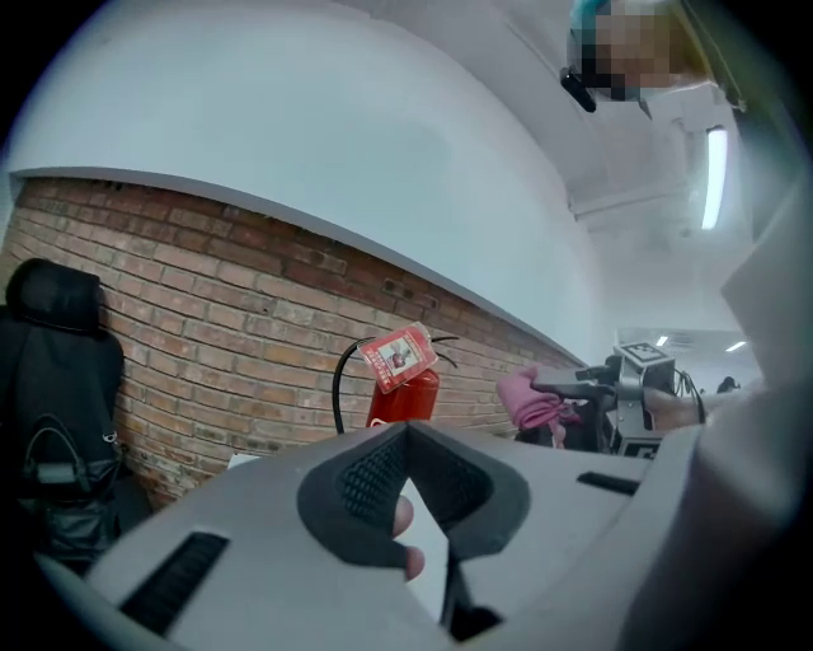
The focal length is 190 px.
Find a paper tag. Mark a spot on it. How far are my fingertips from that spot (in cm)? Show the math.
Where the fingertips would meet: at (418, 415), depth ≈ 11.0 cm
Paper tag: at (399, 356), depth ≈ 33.8 cm
Ahead = object depth - fingertip depth = 33.8 - 11.0 = 22.8 cm
Right of the fingertips ≈ -1.8 cm
Down from the fingertips ≈ -0.1 cm
Total distance = √(ahead² + right² + down²) = √(22.8² + (-1.8)² + (-0.1)²) = 22.9 cm
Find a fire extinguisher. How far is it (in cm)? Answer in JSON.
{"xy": [410, 401], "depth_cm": 33.5}
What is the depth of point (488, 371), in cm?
92.4
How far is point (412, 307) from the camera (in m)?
0.69
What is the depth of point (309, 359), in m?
0.53
